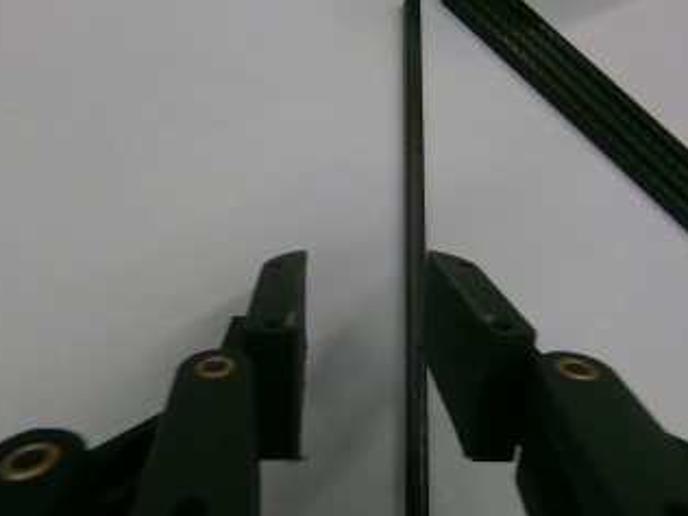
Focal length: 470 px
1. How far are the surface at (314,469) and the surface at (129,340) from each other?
approx. 5.6 cm
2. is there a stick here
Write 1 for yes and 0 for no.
1
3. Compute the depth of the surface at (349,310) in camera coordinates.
approx. 12.7 cm
